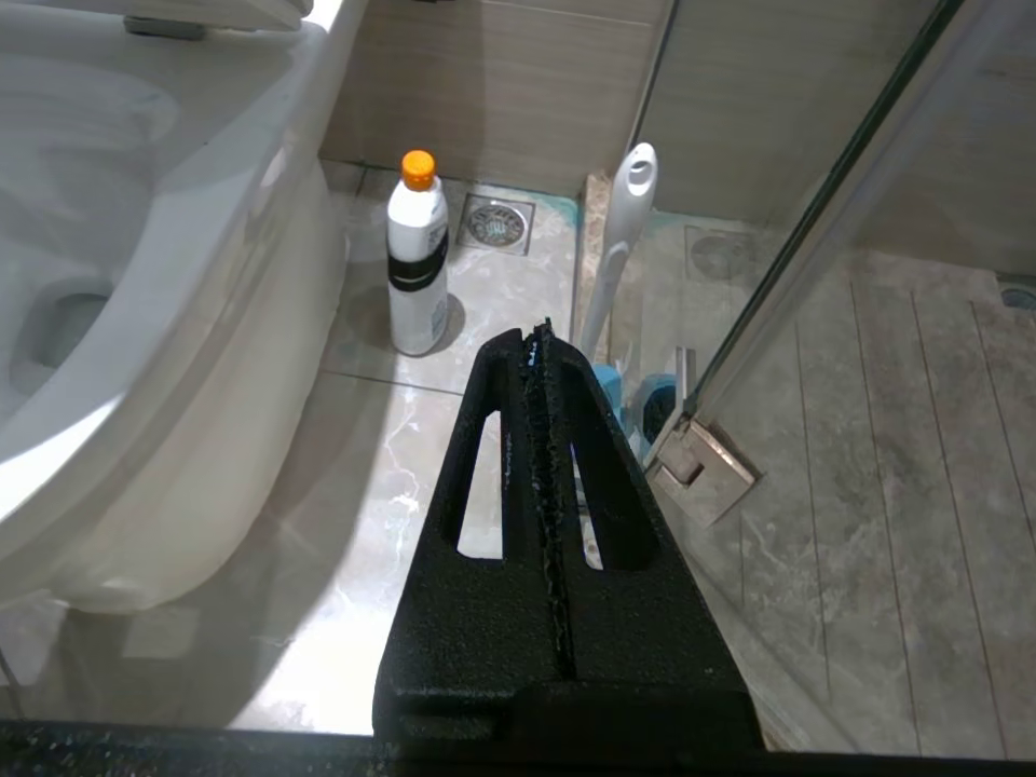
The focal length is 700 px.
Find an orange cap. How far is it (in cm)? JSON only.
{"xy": [417, 165], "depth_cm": 64.2}
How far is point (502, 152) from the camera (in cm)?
94.2
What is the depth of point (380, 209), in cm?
95.5
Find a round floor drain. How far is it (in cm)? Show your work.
Pixel: (493, 222)
Edges: (469, 220), (524, 230)
Size in pixels = sqrt((524 - 469)^2 + (230 - 220)^2) = 56 px
True size ≈ 7.7 cm
Distance from the camera = focal length * true size / size in pixels = 700 * 7.7 / 56 = 96.2 cm
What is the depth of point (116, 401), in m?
0.357
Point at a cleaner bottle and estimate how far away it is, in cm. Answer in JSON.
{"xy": [417, 212], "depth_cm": 66.4}
